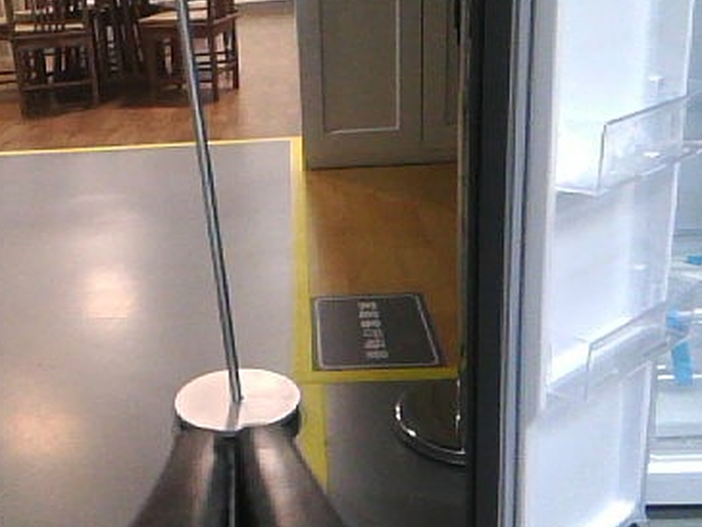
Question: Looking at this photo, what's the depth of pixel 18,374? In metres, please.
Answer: The z-distance from the camera to pixel 18,374 is 2.25 m.

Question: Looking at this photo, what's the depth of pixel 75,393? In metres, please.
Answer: The z-distance from the camera to pixel 75,393 is 2.15 m.

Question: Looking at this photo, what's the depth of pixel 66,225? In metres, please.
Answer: The z-distance from the camera to pixel 66,225 is 3.33 m.

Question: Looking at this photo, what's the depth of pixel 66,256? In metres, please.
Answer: The z-distance from the camera to pixel 66,256 is 3.02 m.

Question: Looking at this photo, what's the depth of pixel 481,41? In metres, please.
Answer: The z-distance from the camera to pixel 481,41 is 1.14 m.

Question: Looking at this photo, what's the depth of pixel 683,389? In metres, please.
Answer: The z-distance from the camera to pixel 683,389 is 1.66 m.

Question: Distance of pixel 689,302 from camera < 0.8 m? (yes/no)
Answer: No.

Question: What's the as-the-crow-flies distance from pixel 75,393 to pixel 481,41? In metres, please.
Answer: The actual distance between pixel 75,393 and pixel 481,41 is close to 1.39 m.

